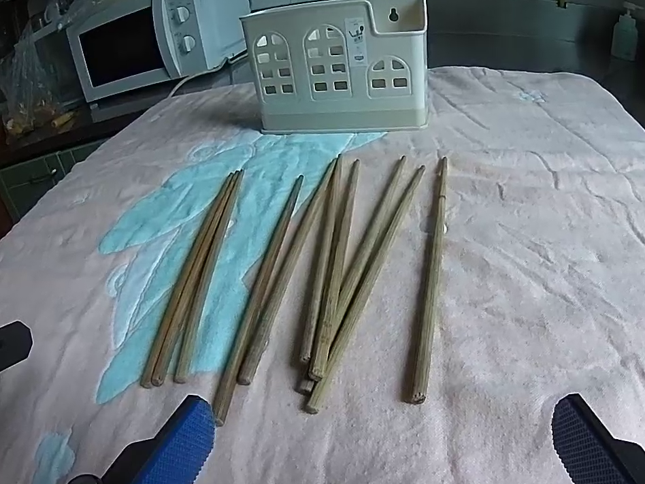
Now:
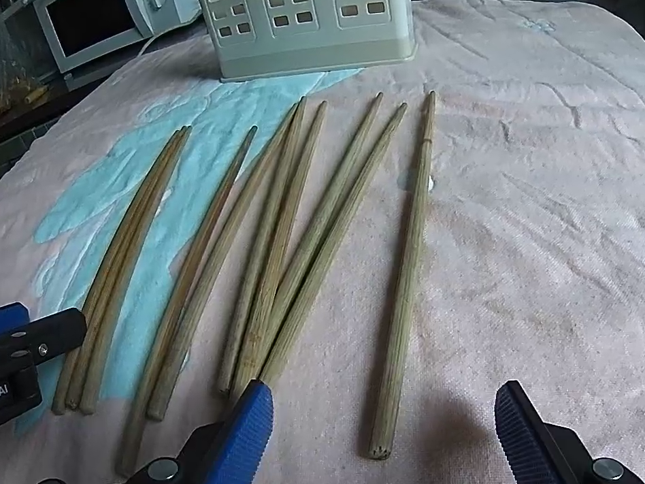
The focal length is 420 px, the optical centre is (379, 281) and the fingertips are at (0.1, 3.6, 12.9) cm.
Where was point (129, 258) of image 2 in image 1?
[206, 270]
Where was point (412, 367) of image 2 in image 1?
[437, 347]
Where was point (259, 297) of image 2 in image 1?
[327, 299]
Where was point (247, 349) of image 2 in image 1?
[323, 331]
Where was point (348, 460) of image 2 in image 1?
[395, 404]
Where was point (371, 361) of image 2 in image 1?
[408, 343]
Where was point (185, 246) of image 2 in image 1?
[255, 264]
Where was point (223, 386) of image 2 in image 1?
[305, 356]
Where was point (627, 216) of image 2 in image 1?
[589, 254]
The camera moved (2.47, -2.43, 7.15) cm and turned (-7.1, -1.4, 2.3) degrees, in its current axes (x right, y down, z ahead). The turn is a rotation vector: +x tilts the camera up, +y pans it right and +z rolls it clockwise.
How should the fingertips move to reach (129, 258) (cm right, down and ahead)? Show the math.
Match in image 1: (206, 270)
Lens distortion: too large to triangulate
Estimated depth ≈ 20.4 cm
Right of the camera ≈ -13.9 cm
Down from the camera ≈ -1.3 cm
From the fingertips = (right, down, depth) - fingertips = (-13.9, -1.3, 20.4) - (0.1, 3.6, 12.9) = (-14.0, -4.9, 7.5) cm
Between the fingers? no
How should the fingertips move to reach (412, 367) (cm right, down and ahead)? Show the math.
Match in image 1: (437, 347)
Lens distortion: small
Without the rotation = (437, 347) rotated by (7.1, 1.4, -2.3) degrees = (448, 292)
Parallax in y = 292 - 367 = -75 px
Pixels from centre = 292 - 281 = 11 px
Depth = (focal length · move down - pixels from centre · move ahead) / parallax = (420 · (-2.43) - 11 · 7.15) / (-75) = (-1020.6 - 78.65) / (-75) = -1099.25 / (-75) = 14.7 cm
Right of the camera = (x - centre x) · depth / focal length = (412 - 379) · 14.7 / 420 = 1.2 cm
Down from the camera = (y - centre y) · depth / focal length = (367 - 281) · 14.7 / 420 = 3.0 cm
From the fingertips = (right, down, depth) - fingertips = (1.2, 3.0, 14.7) - (0.1, 3.6, 12.9) = (1.1, -0.6, 1.8) cm
Between the fingers? no
